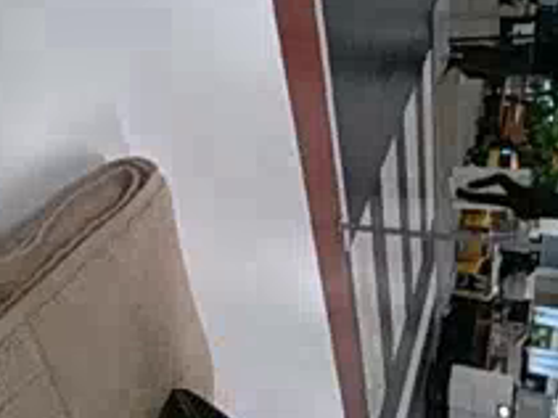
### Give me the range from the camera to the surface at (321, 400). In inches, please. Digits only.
30.7

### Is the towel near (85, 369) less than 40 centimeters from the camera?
Yes

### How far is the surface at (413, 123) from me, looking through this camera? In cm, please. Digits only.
566.4

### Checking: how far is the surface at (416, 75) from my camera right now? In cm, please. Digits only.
567.4

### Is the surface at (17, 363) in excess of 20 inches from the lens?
No

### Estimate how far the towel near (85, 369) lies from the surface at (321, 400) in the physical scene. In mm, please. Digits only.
556

